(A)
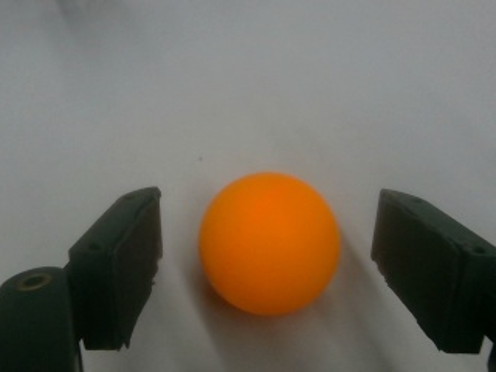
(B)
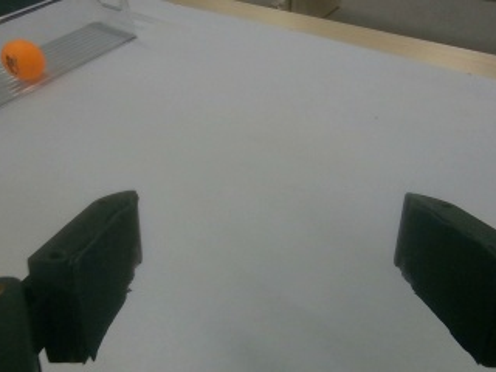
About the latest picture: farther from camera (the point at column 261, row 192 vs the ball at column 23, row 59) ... the ball at column 23, row 59
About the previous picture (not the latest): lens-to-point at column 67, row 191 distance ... 13.1 centimeters
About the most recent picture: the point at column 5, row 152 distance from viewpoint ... 28.5 centimeters
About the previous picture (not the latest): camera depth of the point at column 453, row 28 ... 17.3 centimeters
